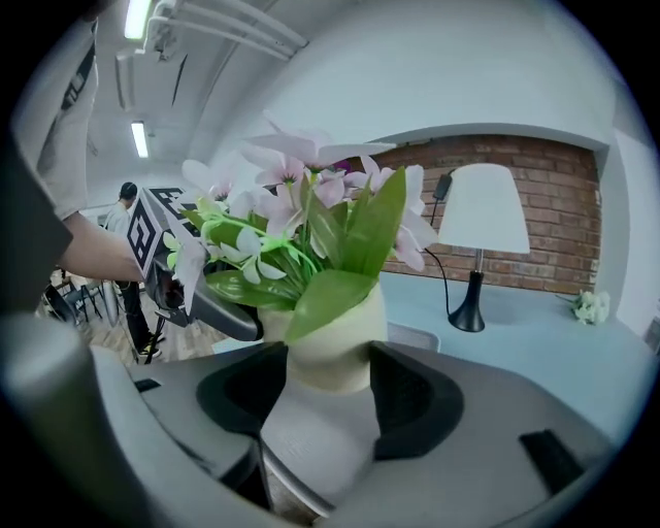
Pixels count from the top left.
**Camera-to-spot at pixel (x=393, y=339) range, in centimeters?**
Depth: 26.8 centimeters.

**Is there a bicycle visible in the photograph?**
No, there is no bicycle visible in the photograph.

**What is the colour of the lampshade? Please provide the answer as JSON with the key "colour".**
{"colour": "white"}

**Along the viewing direction, how far away is the pot at (x=331, y=355), in centimeters?**
Roughly 8.0 centimeters from the viewpoint.

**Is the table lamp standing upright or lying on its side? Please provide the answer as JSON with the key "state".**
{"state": "upright"}

